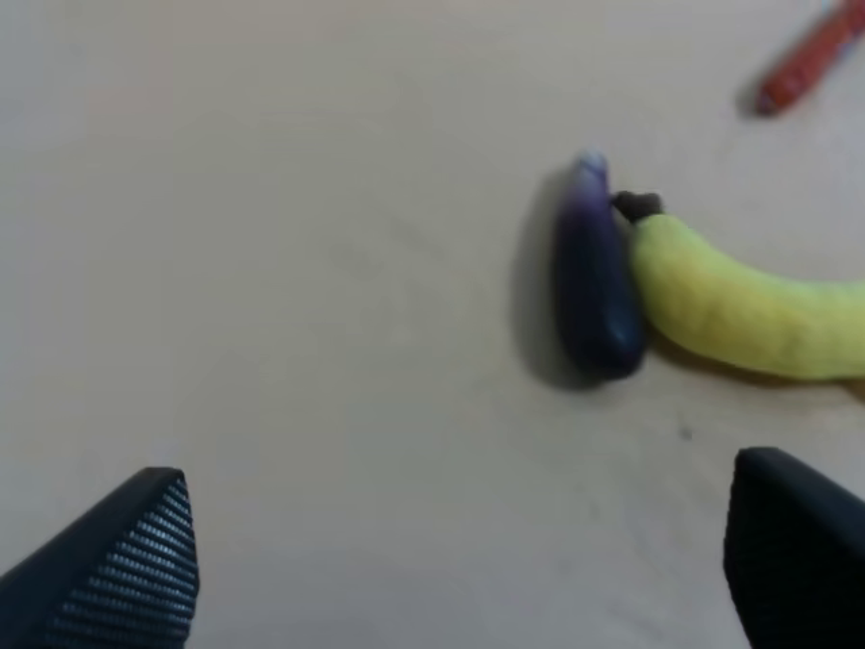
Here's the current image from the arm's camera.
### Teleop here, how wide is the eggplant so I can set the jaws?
about 4.1 cm

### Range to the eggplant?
about 40.4 cm

